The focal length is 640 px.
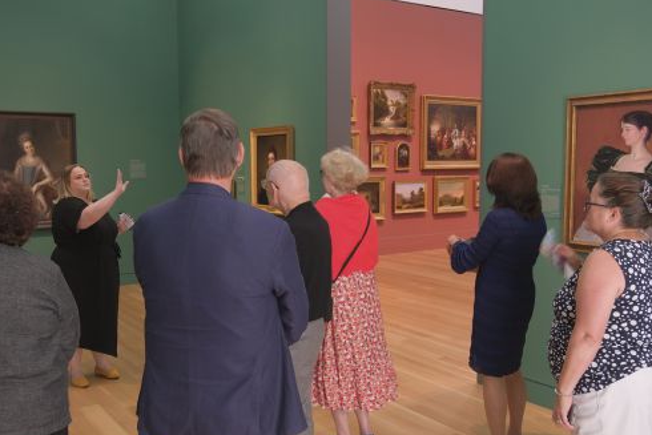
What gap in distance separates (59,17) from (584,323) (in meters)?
9.56

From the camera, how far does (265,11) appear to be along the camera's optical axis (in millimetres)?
8655

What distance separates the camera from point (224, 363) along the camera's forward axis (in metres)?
2.22

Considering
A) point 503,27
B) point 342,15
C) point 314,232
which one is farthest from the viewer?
point 342,15

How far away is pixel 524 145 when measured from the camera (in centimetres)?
562

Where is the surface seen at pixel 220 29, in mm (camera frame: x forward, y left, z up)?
(9741, 1626, 2878)

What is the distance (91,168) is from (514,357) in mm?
8167

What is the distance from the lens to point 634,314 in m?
2.78

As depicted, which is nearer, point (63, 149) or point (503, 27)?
point (503, 27)

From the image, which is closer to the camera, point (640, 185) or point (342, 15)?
point (640, 185)

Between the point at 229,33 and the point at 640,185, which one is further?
the point at 229,33

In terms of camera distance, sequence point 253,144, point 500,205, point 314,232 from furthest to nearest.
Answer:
point 253,144 → point 500,205 → point 314,232

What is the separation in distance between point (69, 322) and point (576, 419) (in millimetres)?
2269

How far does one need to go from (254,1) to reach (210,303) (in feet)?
24.5

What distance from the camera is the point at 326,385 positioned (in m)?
4.36

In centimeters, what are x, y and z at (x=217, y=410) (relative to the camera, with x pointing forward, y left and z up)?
(224, 38, -68)

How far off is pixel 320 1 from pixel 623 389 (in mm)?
5982

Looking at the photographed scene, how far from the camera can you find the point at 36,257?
234cm

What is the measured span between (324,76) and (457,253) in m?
4.10

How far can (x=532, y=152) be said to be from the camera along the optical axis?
18.2ft

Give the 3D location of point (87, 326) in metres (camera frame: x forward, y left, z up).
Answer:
(6.05, 2.29, -1.05)

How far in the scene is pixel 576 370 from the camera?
9.27 ft

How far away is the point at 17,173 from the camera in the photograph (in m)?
9.58
